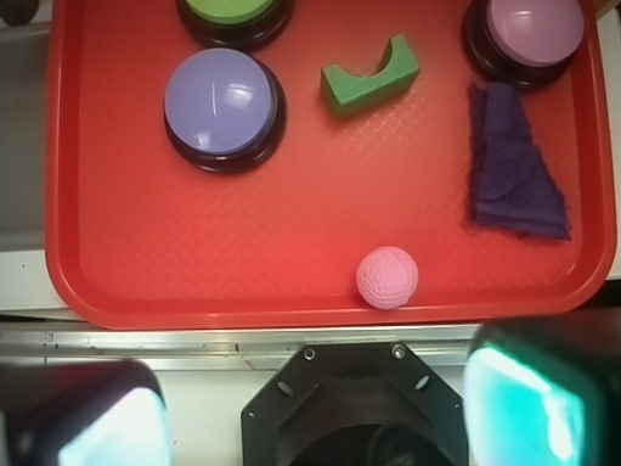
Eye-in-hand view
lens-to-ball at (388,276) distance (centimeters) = 25.5
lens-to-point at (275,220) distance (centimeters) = 29.3
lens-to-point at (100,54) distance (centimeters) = 30.6
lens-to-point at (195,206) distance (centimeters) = 29.6
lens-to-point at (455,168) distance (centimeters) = 29.3
